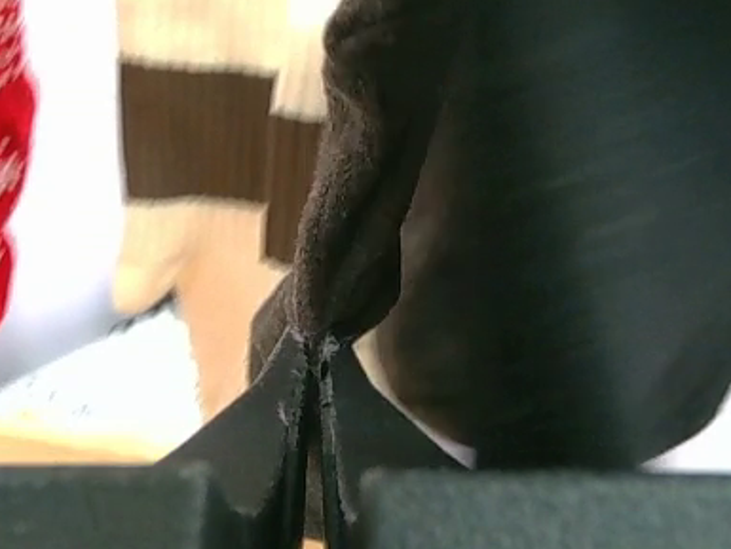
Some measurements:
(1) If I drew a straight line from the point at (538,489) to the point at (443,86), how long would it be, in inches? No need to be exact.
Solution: Estimated: 3 inches.
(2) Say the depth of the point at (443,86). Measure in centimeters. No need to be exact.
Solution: Depth: 11 centimeters.
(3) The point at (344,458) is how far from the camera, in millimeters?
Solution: 85 millimeters from the camera.
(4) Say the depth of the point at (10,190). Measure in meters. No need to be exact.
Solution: It's 0.34 meters away.
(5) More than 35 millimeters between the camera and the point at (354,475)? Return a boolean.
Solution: True
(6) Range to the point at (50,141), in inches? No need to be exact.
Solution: The point at (50,141) sits about 20 inches away.
